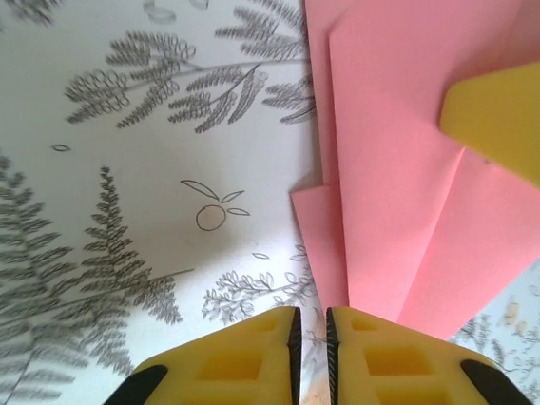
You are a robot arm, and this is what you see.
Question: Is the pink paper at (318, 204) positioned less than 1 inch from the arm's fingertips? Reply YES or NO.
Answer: NO.

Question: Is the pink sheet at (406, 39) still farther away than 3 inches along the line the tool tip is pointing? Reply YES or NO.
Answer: NO.

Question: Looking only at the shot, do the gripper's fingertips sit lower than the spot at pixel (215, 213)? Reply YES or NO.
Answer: YES.

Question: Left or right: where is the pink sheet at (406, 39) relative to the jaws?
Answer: right

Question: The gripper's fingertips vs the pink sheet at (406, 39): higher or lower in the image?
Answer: Lower.

